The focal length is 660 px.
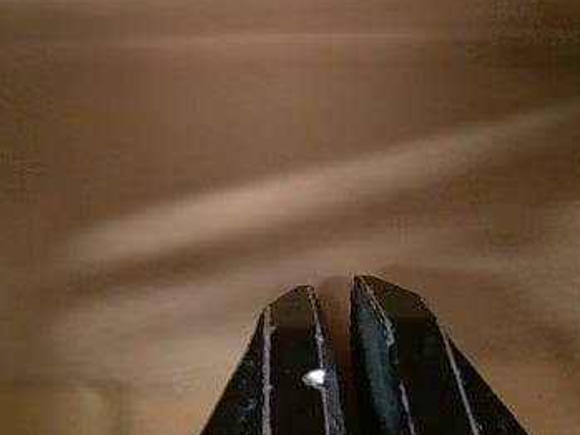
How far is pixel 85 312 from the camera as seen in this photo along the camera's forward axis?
10.6cm

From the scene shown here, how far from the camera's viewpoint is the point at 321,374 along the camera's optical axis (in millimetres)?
73

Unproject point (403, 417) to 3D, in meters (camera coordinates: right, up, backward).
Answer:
(0.012, -0.021, -0.070)

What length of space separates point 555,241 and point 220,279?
5.9cm

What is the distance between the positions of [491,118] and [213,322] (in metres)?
0.07

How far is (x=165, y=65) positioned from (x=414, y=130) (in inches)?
2.14

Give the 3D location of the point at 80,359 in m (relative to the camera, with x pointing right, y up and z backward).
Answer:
(-0.032, -0.022, -0.100)

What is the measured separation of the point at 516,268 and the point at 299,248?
0.122ft

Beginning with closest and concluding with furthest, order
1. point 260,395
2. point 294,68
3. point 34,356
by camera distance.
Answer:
point 260,395 < point 34,356 < point 294,68

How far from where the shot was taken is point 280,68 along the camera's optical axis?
0.14 m

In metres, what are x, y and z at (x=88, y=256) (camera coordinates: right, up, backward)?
(-0.035, -0.007, -0.112)

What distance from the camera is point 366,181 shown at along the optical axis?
0.405 feet

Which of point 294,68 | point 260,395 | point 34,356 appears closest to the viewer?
point 260,395

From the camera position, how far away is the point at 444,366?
75 millimetres

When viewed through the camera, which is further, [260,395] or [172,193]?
[172,193]

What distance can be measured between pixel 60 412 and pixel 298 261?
4.5 centimetres

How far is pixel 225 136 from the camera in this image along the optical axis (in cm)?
12.9

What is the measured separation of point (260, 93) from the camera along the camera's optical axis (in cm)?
13.6

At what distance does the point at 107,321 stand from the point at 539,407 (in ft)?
0.22

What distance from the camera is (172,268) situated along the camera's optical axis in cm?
11.1

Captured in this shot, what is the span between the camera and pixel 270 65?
0.14 meters

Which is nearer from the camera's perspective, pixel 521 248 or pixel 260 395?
pixel 260 395
